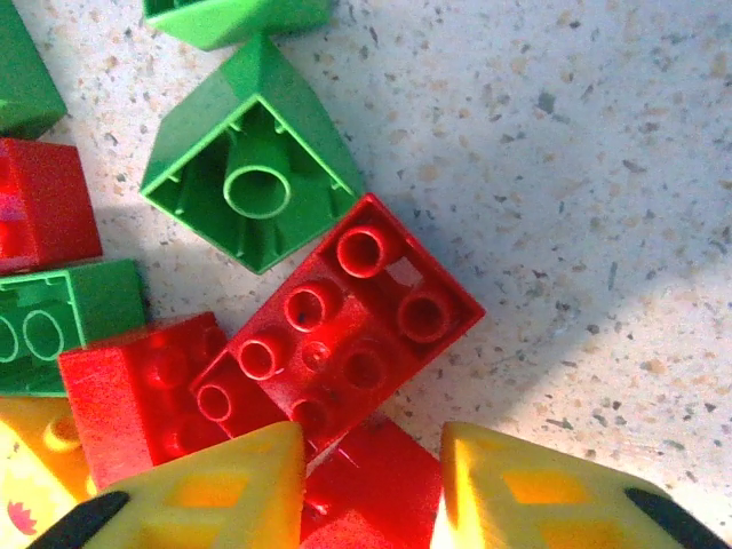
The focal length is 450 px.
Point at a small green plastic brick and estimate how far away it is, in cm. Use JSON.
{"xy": [253, 168], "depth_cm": 8.5}
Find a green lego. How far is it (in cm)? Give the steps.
Position in the image: (207, 23)
Opposite edges: (150, 25), (318, 25)
Size in the image = 318 - 150 = 168 px
Actual size: about 3.4 cm
Distance = focal length * actual size / size in the image = 450 * 3.4 / 168 = 9.1 cm
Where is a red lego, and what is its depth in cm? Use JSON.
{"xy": [47, 217], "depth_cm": 11.3}
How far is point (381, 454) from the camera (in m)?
0.102
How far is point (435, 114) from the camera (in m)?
0.095
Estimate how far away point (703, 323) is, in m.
0.087
